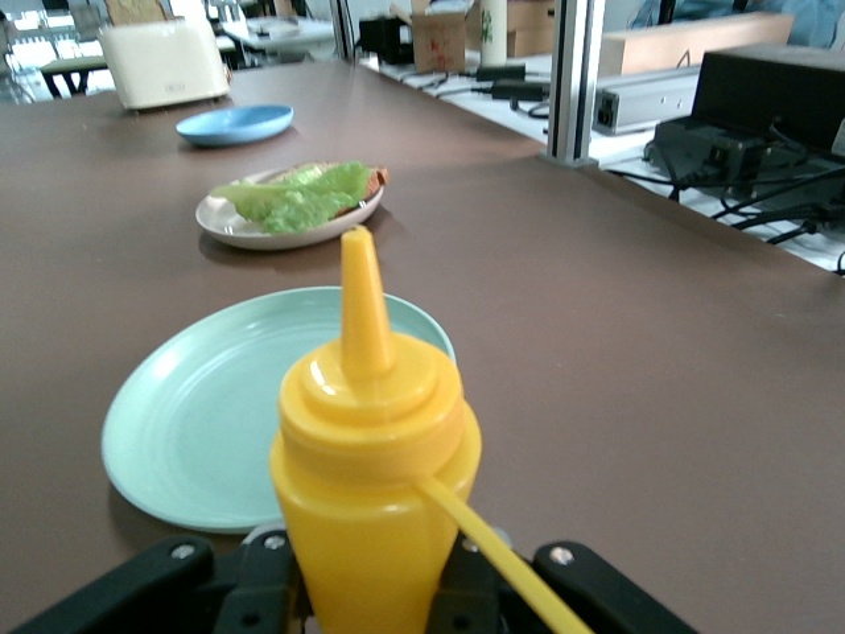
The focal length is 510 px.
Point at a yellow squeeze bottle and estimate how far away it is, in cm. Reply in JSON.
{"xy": [376, 416], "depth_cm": 8.6}
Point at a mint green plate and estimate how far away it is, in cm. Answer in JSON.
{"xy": [192, 422], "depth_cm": 30.0}
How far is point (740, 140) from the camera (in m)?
0.505
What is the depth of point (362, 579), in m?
0.098
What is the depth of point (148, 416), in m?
0.295
